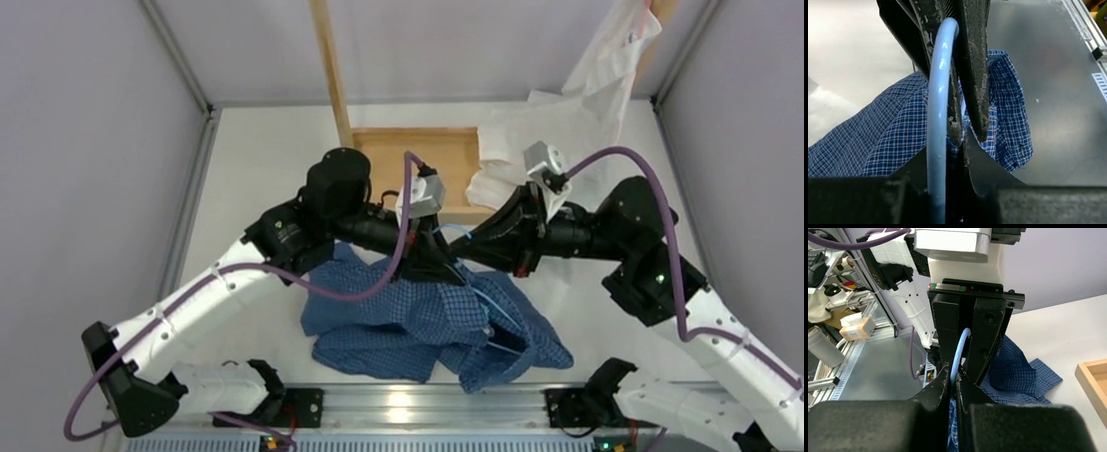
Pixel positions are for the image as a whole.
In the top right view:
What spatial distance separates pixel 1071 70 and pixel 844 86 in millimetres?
553

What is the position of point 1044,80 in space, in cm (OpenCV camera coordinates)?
(21.3, -7.9, 64.8)

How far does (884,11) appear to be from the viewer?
12.2 centimetres

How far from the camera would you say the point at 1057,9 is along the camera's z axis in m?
0.800

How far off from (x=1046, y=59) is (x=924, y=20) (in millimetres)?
661

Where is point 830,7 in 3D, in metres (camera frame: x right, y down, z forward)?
(-0.294, -0.242, 0.585)

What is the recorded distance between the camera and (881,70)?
54.5cm

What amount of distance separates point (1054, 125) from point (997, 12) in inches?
13.77

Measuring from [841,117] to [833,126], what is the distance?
0.073ft

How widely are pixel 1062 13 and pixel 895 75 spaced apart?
0.567 metres

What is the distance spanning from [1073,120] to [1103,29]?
1076 millimetres

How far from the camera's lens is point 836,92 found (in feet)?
1.630

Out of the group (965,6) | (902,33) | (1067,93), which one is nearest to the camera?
(965,6)

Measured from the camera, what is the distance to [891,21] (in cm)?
12.0

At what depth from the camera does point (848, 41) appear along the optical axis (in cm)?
55.5

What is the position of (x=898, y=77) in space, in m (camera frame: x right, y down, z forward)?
(-0.124, -0.073, 0.550)

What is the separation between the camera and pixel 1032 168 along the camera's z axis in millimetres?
89

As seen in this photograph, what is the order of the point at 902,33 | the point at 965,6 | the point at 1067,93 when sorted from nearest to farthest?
the point at 965,6, the point at 902,33, the point at 1067,93

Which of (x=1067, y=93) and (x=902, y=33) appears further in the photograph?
(x=1067, y=93)

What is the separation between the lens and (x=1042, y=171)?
85 mm

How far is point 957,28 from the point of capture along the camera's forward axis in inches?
3.19

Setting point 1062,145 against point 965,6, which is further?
point 1062,145
